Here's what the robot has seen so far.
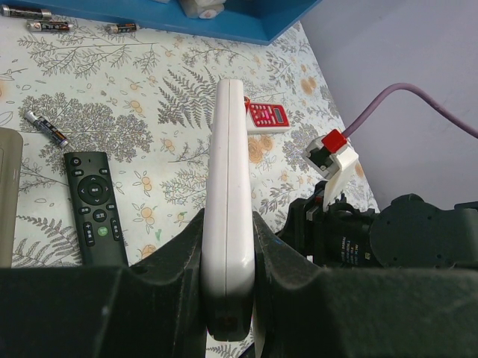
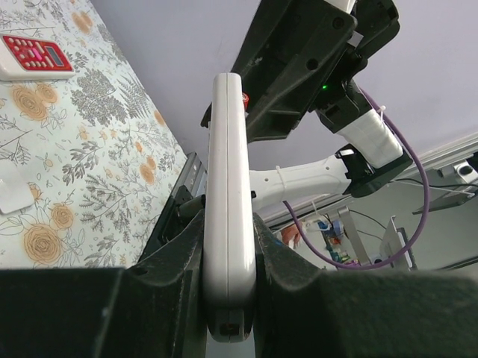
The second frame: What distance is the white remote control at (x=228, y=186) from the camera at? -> 10.6 cm
